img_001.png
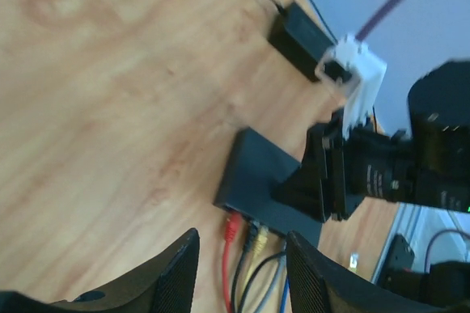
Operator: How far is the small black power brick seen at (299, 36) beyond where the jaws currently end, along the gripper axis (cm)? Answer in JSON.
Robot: {"result_cm": 36.9}
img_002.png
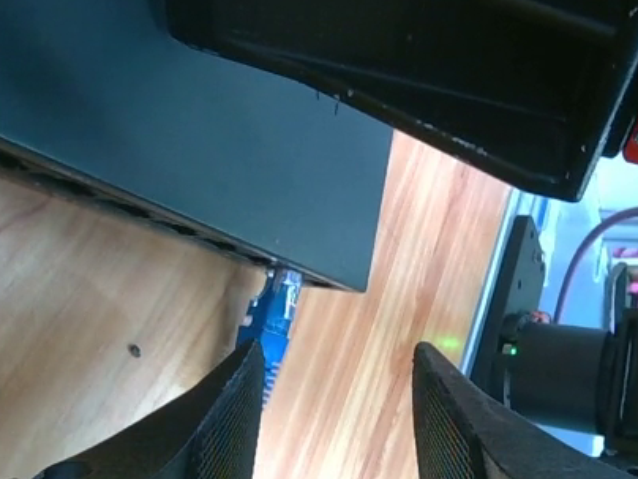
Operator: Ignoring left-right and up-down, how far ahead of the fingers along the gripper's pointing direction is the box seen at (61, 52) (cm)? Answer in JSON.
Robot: {"result_cm": 1.2}
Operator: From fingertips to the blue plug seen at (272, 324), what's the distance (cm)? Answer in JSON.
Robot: {"result_cm": 2.9}
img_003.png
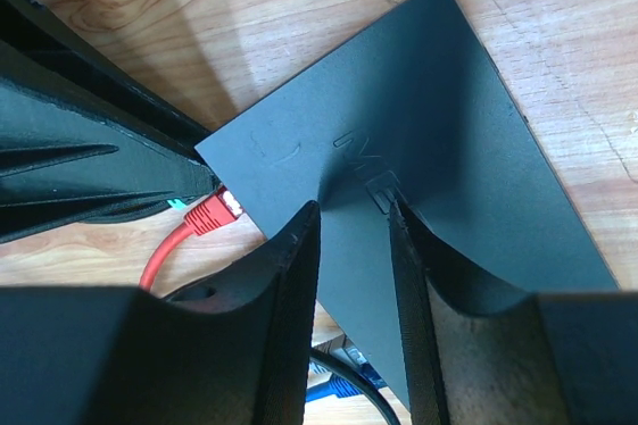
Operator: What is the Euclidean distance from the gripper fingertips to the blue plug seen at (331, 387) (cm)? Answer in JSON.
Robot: {"result_cm": 10.8}
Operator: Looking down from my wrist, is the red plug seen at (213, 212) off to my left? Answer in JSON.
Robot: {"result": true}
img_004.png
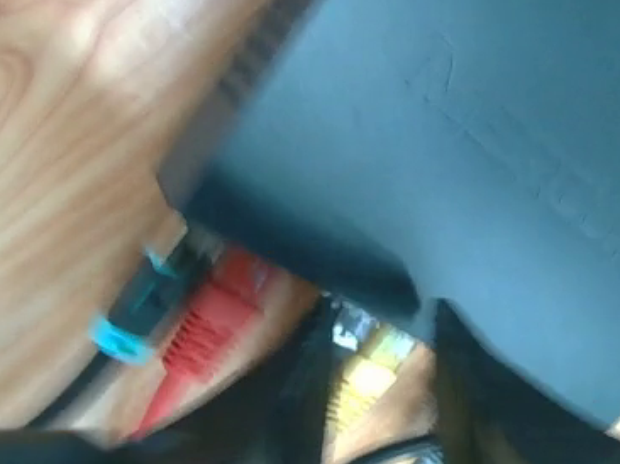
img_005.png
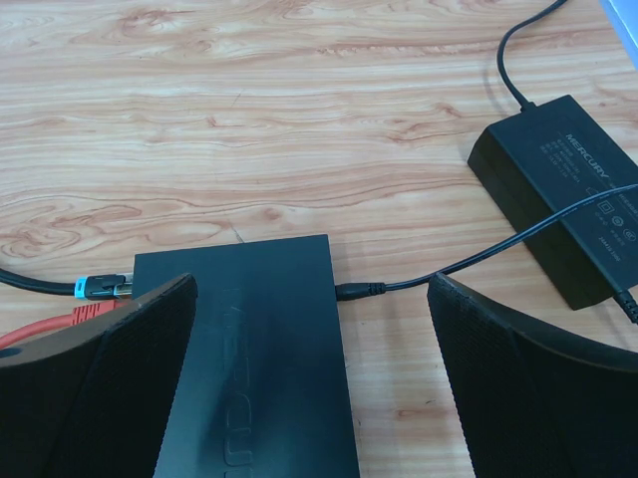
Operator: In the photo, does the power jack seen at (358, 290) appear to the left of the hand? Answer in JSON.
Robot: {"result": false}
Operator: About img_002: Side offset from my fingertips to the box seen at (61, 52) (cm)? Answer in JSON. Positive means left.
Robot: {"left_cm": 4.5}
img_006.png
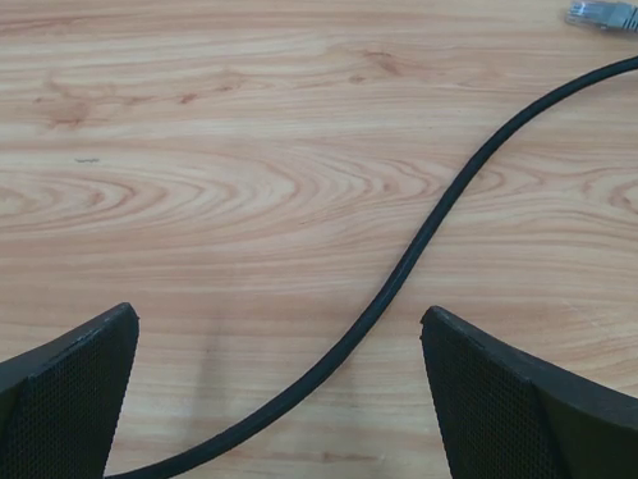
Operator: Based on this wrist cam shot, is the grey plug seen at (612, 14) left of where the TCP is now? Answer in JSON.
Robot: {"result": false}
